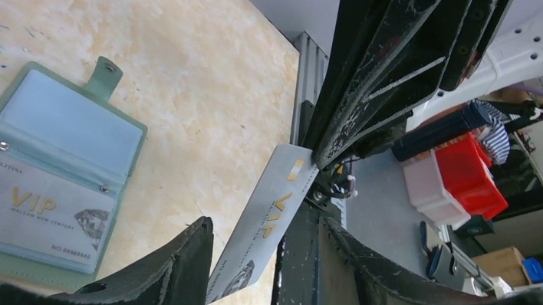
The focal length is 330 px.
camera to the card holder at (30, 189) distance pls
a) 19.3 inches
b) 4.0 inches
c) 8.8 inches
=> c) 8.8 inches
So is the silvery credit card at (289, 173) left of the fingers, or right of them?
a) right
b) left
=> a) right
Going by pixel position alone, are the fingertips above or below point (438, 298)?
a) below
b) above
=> b) above
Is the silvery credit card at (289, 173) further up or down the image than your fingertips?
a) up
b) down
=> a) up
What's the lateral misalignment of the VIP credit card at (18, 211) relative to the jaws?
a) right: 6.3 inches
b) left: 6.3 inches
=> b) left: 6.3 inches
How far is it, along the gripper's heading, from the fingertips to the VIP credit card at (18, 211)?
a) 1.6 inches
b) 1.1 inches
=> a) 1.6 inches
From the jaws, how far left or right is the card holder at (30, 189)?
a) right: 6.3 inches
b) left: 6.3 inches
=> b) left: 6.3 inches
